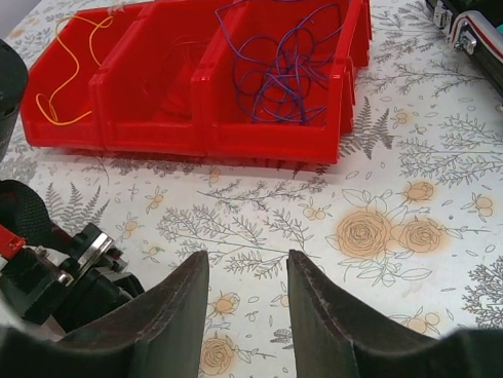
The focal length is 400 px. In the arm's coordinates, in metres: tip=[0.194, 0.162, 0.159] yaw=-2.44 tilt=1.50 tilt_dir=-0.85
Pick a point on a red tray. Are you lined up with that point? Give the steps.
Red tray: pixel (160, 96)
Where the gripper would land if lowered straight down: (318, 364)
Gap right in the picture ≈ -0.149 m
Gap up in the picture ≈ 0.303 m
Picture right, in the arm's axes = (cos(yaw), sin(yaw)) = (cos(-2.44), sin(-2.44)) = (-0.764, -0.645)
Picture up, in the arm's axes = (-sin(yaw), cos(yaw)) = (0.645, -0.764)
Move = gap right × picture right + gap up × picture up = -0.149 × (-0.764, -0.645) + 0.303 × (0.645, -0.764) = (0.309, -0.135) m
Target = tip + move = (0.194, 0.162) + (0.309, -0.135) = (0.503, 0.027) m
Length of the move = √(0.309² + (-0.135)²) = 0.337 m
Lined up (within 0.02 m)? 0.337 ≥ 0.02, so no
